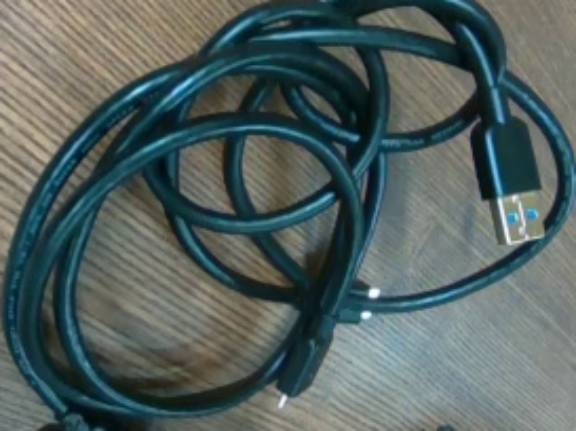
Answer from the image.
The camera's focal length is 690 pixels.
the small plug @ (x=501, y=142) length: 0.030 m
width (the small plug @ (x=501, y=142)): 0.016 m
